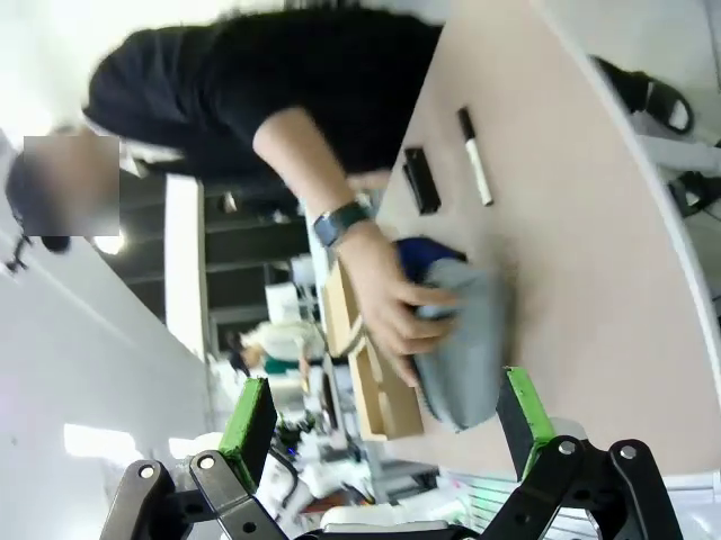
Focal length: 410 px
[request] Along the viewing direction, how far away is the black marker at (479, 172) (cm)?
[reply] About 48.5 cm
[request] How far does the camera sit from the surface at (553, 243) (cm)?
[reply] About 37.7 cm
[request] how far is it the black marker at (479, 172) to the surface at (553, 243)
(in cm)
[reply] About 15.1 cm
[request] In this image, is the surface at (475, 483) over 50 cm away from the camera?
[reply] Yes
